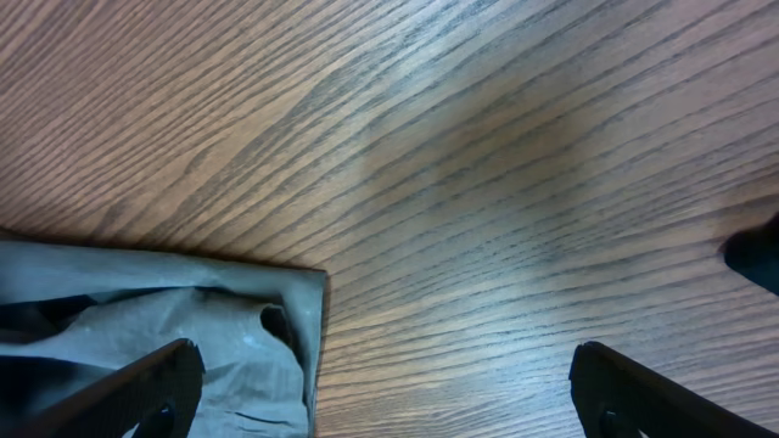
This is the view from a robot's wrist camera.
<question>From fingertips to the grey cloth at column 172, row 296, what's the distance?</question>
<answer>17.8 centimetres</answer>
